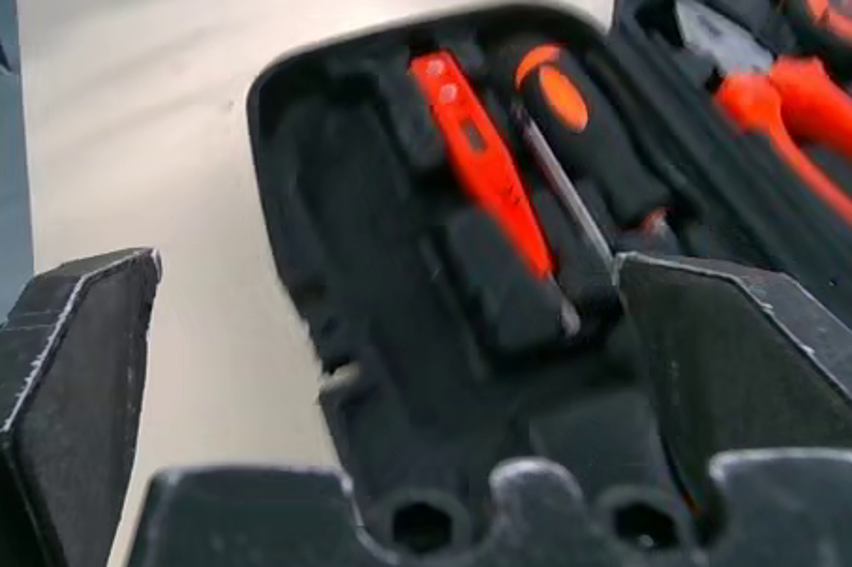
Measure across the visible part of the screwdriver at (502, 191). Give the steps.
Actual span ≈ 1.6 cm
Endpoints: (478, 204), (520, 183)
Span in pixels = √((520 - 478)² + (204 - 183)²) = 47 px
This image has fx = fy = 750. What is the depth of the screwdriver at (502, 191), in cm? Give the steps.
Distance = focal length · actual span / span in pixels = 750 · 1.6 / 47 = 25.5 cm
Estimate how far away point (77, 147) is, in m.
0.30
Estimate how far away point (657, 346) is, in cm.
9.3
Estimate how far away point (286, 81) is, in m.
0.28
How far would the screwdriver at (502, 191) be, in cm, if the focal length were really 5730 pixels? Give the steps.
Distance = focal length · actual span / span in pixels = 5730 · 1.6 / 47 = 195.1 cm
